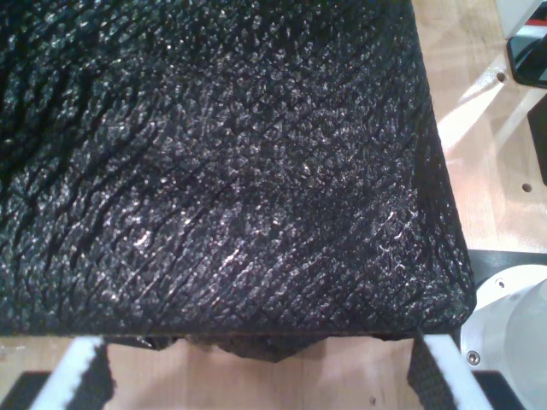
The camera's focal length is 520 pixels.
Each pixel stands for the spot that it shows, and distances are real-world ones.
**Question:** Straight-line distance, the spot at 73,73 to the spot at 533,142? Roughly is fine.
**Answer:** about 334 mm

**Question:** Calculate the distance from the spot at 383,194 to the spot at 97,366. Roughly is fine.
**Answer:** about 172 mm

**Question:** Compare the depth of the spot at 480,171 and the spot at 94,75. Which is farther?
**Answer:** the spot at 480,171

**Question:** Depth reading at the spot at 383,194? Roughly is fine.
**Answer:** about 261 mm

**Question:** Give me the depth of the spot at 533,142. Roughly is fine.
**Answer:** about 407 mm

